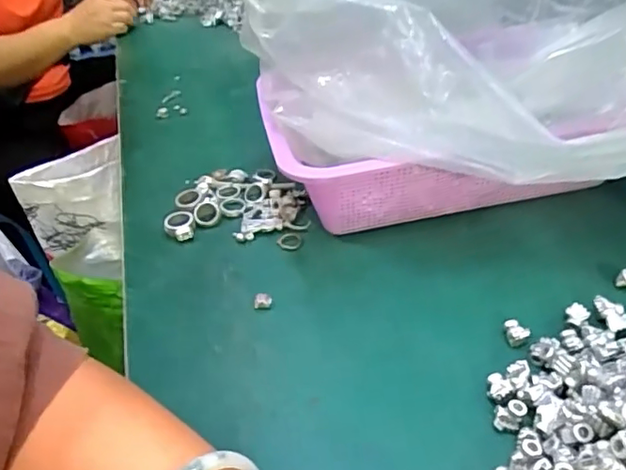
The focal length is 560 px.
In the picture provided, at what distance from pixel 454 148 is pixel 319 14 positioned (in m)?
0.130

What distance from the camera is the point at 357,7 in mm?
368

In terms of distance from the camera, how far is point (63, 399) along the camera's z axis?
246mm

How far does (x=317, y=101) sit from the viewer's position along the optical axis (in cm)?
41.1

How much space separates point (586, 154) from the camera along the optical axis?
12.91 inches

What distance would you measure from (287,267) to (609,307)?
22.4 cm

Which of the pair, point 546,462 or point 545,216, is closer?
point 546,462

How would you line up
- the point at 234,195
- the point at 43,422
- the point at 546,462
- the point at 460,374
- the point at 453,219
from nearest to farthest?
the point at 43,422, the point at 546,462, the point at 460,374, the point at 453,219, the point at 234,195

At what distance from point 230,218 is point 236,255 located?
0.048 m

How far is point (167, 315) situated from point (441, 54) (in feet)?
0.862

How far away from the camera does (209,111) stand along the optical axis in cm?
67.0

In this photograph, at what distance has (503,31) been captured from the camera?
54.8 cm

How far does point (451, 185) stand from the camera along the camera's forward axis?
1.423 feet

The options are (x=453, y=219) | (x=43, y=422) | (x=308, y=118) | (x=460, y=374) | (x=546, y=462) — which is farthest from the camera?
(x=453, y=219)

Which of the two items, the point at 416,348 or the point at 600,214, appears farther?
the point at 600,214

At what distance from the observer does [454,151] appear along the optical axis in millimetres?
359

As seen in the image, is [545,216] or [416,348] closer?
[416,348]

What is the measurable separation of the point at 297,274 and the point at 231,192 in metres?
0.130

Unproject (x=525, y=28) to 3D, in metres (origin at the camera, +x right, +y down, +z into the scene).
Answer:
(0.205, -0.199, 0.539)

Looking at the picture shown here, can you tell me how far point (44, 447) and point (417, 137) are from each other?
0.279 m

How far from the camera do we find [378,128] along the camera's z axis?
1.290 ft

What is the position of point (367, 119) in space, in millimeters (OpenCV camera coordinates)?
(38, -82, 396)

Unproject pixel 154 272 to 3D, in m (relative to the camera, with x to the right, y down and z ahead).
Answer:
(-0.126, 0.030, 0.446)
